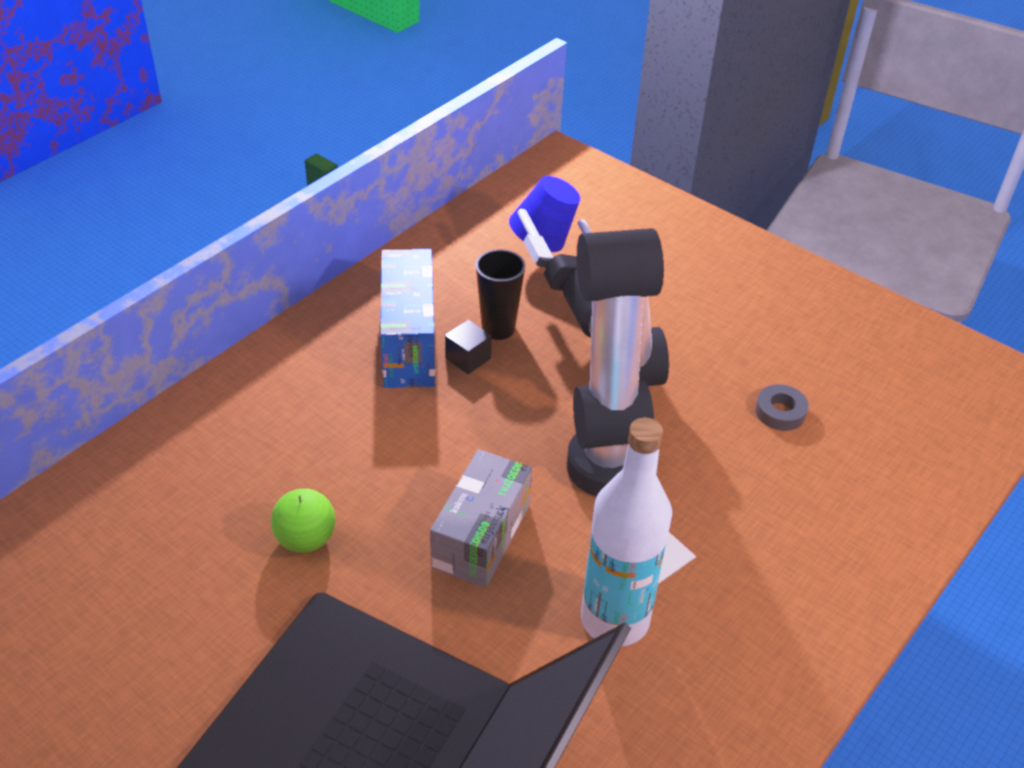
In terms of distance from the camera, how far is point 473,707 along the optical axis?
3.924ft

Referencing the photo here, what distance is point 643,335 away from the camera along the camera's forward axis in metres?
1.377

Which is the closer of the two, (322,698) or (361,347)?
(322,698)

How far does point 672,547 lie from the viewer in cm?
135.9

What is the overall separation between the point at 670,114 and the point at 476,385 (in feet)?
3.457

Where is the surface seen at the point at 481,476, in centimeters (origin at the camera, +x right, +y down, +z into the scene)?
(-3.4, 10.5, 133.7)

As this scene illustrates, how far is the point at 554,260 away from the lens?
5.038 feet

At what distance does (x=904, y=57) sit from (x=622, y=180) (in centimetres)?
94.6

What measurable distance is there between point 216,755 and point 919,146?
304.4cm

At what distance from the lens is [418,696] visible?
47.31 inches

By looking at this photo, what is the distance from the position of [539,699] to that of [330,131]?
8.858 ft

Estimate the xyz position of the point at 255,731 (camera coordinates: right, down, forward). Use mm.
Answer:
(-254, 344, 1170)

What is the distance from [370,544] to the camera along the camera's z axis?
4.432 ft

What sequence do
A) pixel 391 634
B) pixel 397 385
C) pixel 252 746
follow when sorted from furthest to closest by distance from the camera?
pixel 397 385, pixel 391 634, pixel 252 746

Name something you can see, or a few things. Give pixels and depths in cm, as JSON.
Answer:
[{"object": "box", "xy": [480, 518], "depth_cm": 129.5}]

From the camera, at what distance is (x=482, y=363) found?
1562 mm

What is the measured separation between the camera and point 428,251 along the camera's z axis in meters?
1.579

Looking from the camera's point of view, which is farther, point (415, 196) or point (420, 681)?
point (415, 196)
